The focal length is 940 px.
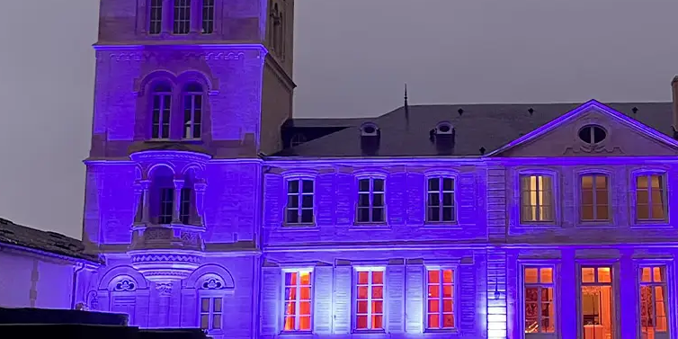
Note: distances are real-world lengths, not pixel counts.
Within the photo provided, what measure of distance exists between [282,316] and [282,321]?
207 mm

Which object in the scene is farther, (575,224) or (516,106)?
(516,106)

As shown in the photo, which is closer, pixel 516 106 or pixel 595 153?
pixel 595 153

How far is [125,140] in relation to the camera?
39.3 m

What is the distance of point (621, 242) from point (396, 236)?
883 cm

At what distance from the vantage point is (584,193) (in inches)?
1417

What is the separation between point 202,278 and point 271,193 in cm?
416

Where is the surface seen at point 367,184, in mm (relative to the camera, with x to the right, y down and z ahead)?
(1190, 621, 38065)

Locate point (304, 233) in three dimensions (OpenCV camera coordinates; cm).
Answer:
(-127, 253, 3793)

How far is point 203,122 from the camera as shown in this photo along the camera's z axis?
1543 inches

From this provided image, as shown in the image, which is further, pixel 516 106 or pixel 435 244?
pixel 516 106

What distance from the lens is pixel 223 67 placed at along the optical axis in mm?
39405

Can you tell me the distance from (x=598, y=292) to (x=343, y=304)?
9949mm

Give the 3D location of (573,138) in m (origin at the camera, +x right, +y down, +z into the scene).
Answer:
(9.18, -1.21, 36.07)

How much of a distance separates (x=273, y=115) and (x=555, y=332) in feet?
49.7

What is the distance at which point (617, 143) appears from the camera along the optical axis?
118 feet

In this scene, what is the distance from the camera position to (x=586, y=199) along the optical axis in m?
36.0

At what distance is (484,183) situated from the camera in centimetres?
3698

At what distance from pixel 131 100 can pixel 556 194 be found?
17321 millimetres

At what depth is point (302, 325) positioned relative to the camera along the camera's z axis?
37315 mm

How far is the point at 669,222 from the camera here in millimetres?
35073
